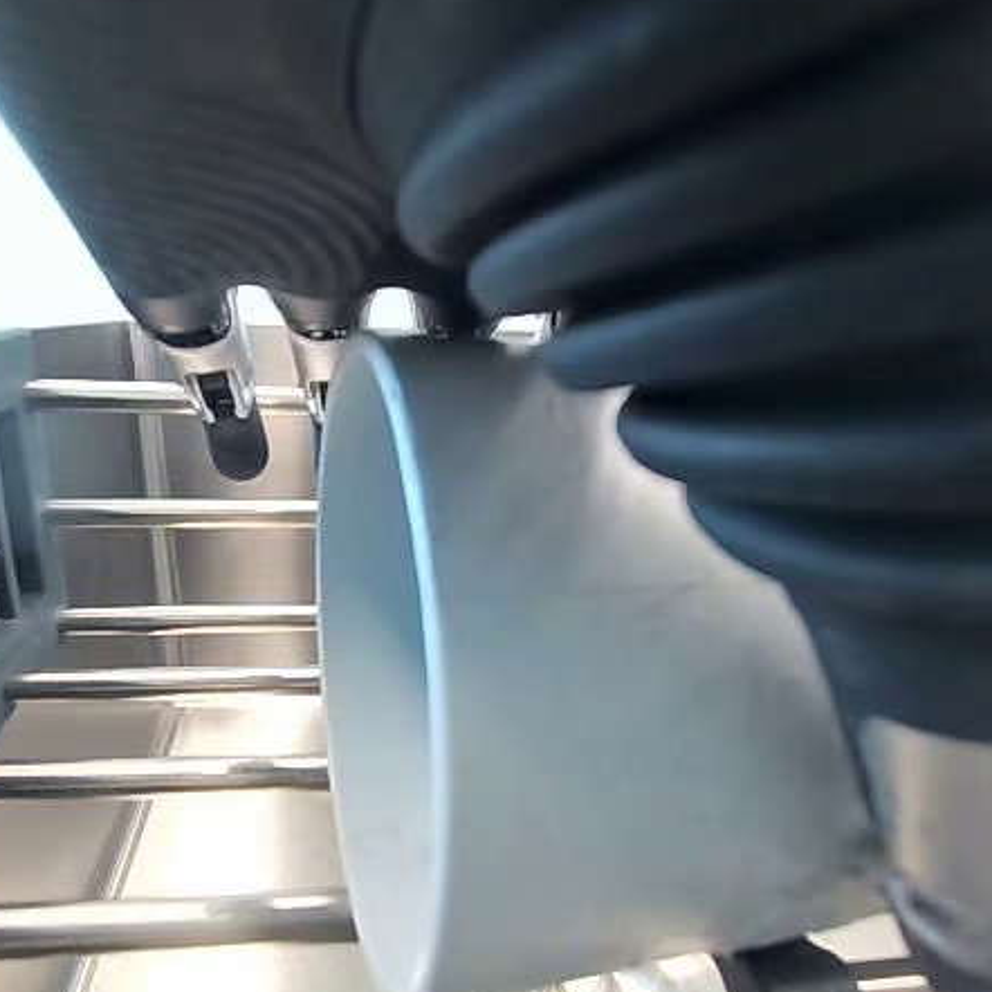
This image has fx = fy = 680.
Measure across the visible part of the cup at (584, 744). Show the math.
True span ≈ 7.7 cm
Opposite edges: (502, 341), (630, 965)
Apparent span = sqrt((630 - 502)^2 + (965 - 341)^2) = 637 px
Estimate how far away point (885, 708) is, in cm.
6.5
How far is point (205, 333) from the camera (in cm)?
11.9
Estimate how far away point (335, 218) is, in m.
0.081
